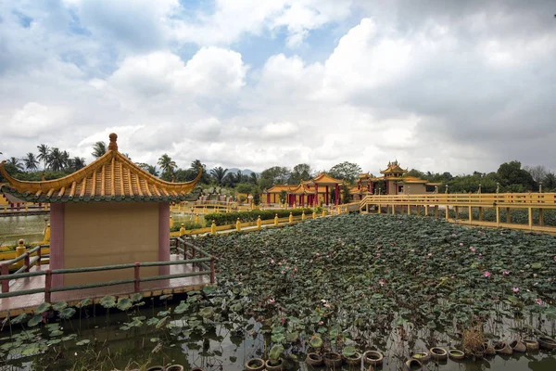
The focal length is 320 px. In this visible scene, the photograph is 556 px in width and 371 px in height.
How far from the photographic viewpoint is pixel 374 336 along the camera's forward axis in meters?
6.27

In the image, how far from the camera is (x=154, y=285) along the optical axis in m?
7.80

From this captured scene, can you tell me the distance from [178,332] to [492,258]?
31.6 feet

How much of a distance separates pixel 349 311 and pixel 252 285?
2.97 meters

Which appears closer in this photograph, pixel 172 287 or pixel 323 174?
pixel 172 287

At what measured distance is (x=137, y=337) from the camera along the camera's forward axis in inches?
251

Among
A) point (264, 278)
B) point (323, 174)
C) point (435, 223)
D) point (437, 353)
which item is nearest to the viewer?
point (437, 353)

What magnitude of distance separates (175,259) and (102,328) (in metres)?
4.43

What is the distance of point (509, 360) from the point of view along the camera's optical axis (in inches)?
214

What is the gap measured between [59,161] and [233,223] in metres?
61.7

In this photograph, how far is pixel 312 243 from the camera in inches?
575

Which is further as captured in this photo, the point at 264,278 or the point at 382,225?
the point at 382,225

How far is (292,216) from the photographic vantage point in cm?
2686

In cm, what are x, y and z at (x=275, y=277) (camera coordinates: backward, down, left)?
(-923, 262, 7)

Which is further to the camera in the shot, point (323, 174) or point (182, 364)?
point (323, 174)

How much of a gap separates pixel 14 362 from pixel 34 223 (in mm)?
23356

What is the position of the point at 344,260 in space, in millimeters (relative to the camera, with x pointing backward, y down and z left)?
(-11812, 2715, -2411)

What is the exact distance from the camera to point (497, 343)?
5641mm

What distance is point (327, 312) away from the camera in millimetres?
6641

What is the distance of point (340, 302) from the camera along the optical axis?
23.7 feet

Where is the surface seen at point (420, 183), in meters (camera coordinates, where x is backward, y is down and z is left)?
(-40.84, -0.29, -17.90)

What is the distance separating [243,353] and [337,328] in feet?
5.71

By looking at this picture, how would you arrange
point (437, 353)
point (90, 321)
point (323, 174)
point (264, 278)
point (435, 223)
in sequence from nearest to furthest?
point (437, 353) < point (90, 321) < point (264, 278) < point (435, 223) < point (323, 174)
